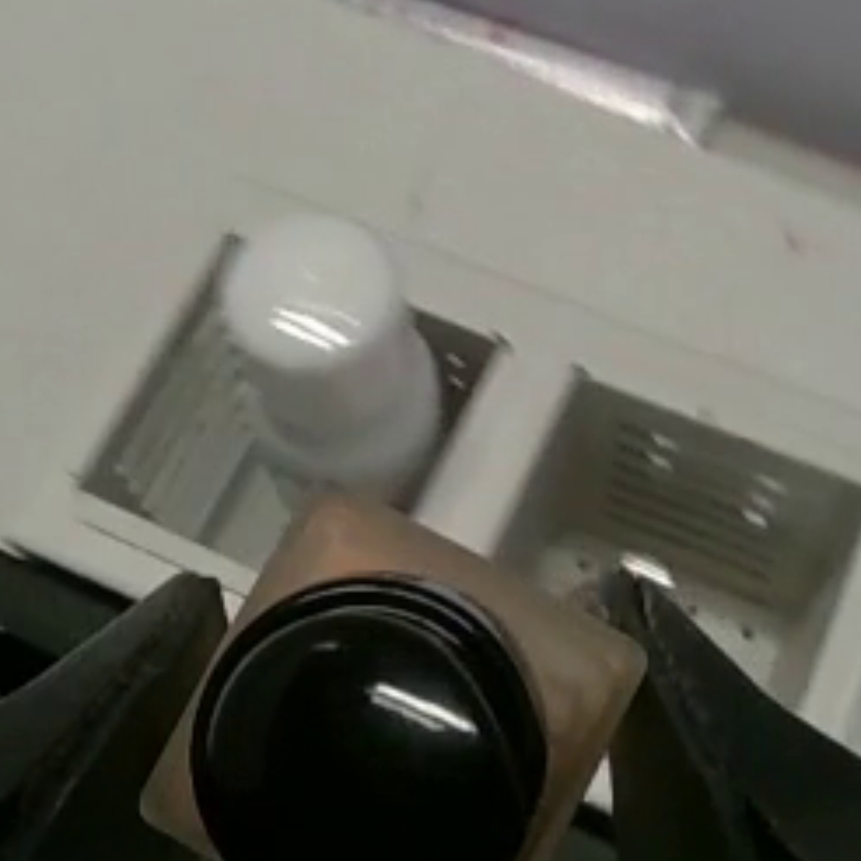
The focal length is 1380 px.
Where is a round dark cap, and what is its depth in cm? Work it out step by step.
Location: (372, 722)
Edge pixels: (190, 754), (544, 754)
Size in the image = 544 − 190 = 354 px
Actual size ≈ 2.9 cm
Distance from the camera = focal length × actual size ÷ size in the image = 1380 × 2.9 ÷ 354 = 11.3 cm
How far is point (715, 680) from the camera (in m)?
0.113
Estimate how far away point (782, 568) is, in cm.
36.3
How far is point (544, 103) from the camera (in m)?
0.501
